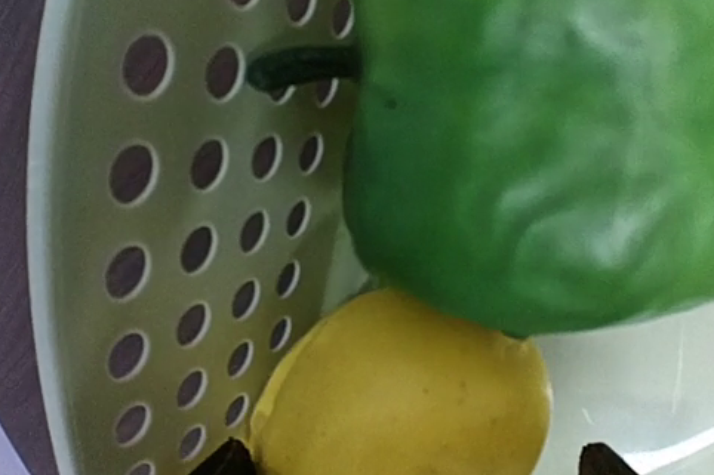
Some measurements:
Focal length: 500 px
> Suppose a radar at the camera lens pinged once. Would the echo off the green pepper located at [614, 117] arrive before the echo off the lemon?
yes
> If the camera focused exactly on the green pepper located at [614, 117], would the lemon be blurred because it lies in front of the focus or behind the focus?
behind the focus
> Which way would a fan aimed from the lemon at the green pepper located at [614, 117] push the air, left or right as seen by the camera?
right
